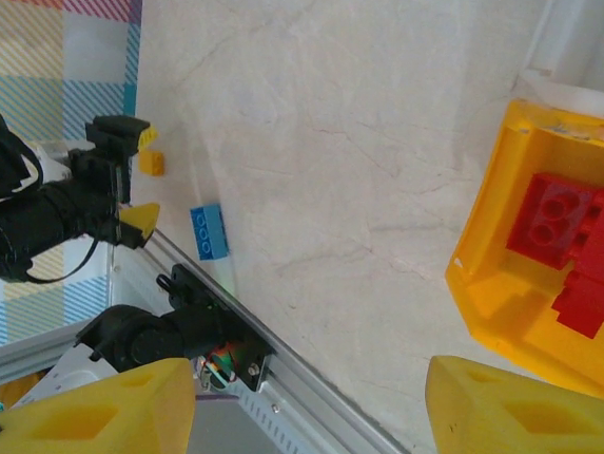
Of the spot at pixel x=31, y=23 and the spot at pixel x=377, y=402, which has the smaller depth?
spot at pixel x=377, y=402
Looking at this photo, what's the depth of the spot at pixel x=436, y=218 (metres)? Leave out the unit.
0.309
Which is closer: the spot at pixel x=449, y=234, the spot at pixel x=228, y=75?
spot at pixel x=449, y=234
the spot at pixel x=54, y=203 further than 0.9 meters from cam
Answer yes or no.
no
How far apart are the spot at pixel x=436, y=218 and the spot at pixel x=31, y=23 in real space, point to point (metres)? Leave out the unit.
0.543
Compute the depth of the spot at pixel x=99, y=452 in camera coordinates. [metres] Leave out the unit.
0.057
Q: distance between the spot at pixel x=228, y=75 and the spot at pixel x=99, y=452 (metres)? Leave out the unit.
0.433
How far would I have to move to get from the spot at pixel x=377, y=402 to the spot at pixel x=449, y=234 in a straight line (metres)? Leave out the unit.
0.176
